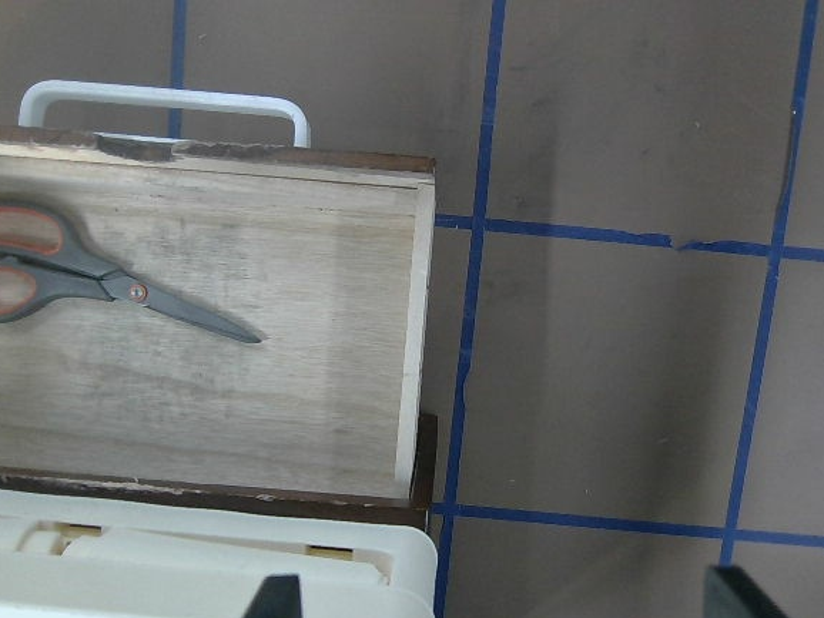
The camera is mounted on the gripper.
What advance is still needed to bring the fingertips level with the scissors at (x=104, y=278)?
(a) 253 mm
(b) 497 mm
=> a
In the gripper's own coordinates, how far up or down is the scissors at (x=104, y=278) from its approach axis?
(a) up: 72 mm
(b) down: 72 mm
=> a
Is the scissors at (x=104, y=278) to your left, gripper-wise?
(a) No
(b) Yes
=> b
